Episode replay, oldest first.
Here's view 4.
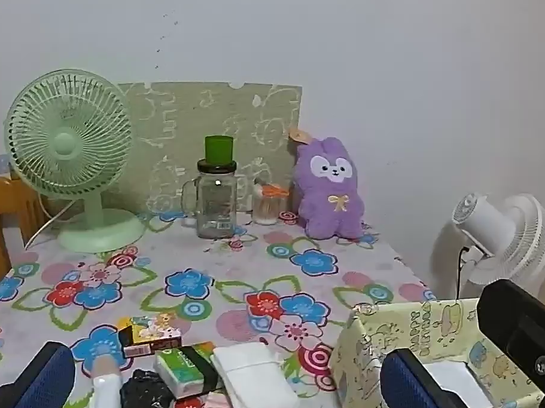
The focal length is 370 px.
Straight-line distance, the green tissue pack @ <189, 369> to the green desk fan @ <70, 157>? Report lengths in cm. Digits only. 36.5
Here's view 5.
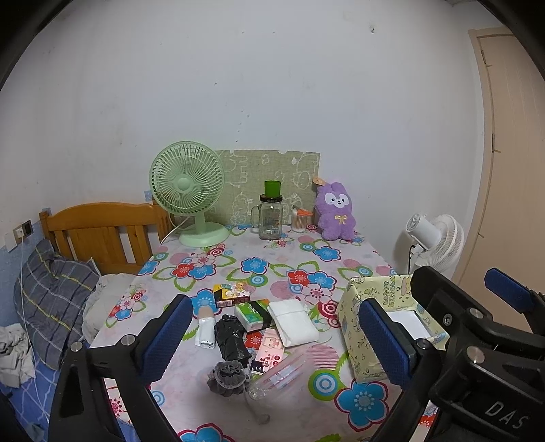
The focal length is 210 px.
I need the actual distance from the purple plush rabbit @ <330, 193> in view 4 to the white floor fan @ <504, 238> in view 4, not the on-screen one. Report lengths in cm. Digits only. 47.1
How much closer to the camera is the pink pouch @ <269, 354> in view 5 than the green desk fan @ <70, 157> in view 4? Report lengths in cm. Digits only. 22.3
